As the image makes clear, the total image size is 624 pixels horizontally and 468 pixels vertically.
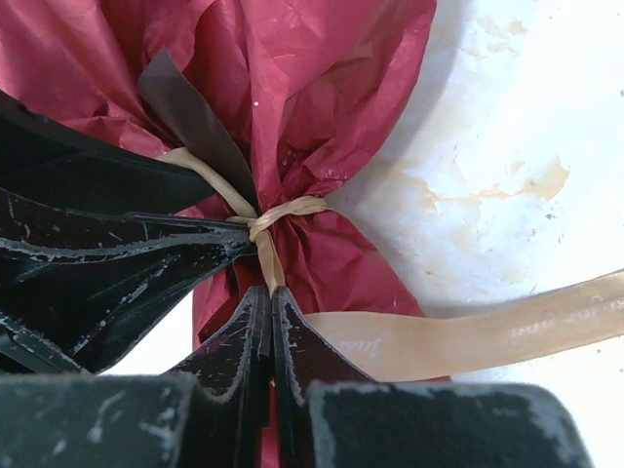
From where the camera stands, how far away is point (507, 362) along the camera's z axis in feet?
0.646

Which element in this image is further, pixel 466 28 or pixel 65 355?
pixel 466 28

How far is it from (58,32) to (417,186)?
7.40 inches

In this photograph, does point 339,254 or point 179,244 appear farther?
point 339,254

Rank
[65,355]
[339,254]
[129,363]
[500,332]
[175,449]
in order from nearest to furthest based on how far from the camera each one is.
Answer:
[175,449] < [65,355] < [339,254] < [500,332] < [129,363]

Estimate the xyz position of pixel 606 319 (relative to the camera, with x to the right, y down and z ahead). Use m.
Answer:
(0.128, 0.037, 0.191)

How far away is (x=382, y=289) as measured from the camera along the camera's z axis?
0.182 meters

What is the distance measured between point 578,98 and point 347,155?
11.1 cm

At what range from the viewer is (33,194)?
141 mm

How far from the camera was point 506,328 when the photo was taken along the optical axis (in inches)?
7.84

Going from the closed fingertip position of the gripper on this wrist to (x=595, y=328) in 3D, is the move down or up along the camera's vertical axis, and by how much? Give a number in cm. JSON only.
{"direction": "down", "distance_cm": 2.0}

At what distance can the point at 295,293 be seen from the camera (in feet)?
0.555

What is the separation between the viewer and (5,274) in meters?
0.098

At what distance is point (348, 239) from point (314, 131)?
0.155 ft

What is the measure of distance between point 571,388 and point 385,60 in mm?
165

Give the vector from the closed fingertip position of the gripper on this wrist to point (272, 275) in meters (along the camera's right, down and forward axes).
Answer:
(-0.001, -0.005, 0.016)

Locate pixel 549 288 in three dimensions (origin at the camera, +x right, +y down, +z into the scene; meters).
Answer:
(0.108, 0.025, 0.199)

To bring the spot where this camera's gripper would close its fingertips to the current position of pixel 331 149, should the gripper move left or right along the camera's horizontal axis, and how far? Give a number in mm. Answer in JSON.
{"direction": "right", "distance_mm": 22}

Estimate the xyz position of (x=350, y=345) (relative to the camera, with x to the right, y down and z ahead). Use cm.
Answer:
(1.6, 4.6, 17.6)

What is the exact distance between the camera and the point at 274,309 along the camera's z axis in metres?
0.118

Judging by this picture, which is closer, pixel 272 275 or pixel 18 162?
pixel 18 162

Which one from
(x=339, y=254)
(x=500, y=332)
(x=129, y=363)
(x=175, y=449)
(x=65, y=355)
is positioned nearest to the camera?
(x=175, y=449)

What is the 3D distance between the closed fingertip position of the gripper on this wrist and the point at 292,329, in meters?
0.049

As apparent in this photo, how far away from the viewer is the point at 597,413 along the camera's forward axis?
190 mm

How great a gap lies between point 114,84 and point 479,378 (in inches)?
8.77

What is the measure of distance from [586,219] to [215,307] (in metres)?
0.171

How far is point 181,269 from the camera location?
0.514 ft
